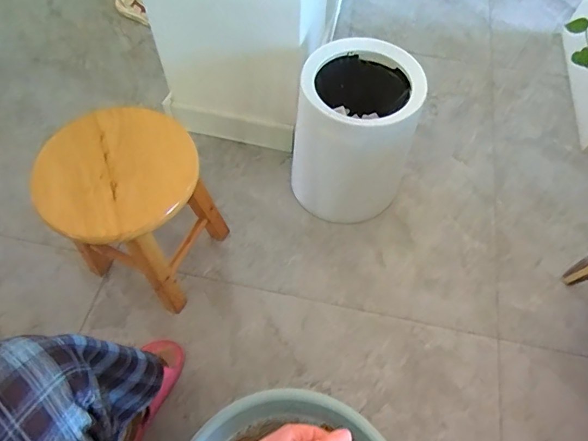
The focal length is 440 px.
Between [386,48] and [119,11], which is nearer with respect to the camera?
[386,48]

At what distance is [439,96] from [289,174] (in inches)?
18.94

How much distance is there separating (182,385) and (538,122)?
105.5cm

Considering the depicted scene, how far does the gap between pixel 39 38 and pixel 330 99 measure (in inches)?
34.48

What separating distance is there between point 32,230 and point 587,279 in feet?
3.717

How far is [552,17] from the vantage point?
1300 millimetres

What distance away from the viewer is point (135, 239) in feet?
2.098

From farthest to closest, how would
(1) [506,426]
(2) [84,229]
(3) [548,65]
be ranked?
(3) [548,65] → (1) [506,426] → (2) [84,229]

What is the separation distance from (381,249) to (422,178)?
0.739ft

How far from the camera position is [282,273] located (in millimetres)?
906

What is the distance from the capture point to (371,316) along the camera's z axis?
86.9 centimetres

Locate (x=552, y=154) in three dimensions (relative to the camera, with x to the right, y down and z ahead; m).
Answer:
(0.639, -0.162, 1.076)

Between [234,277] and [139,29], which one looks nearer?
[234,277]

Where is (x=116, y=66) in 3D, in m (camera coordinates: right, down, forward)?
(-0.477, -0.414, 1.171)

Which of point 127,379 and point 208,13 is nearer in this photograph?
point 127,379

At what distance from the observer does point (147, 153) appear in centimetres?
64.6

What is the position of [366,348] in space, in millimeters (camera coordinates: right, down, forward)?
(138, 245, 831)

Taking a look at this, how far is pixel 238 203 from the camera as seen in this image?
38.73 inches

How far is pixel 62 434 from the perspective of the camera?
1.183 feet

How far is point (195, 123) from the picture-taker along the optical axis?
1.064 m

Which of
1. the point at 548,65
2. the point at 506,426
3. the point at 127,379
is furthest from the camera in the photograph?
the point at 548,65

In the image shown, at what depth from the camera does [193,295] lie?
2.910ft

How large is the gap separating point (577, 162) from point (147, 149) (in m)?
1.002
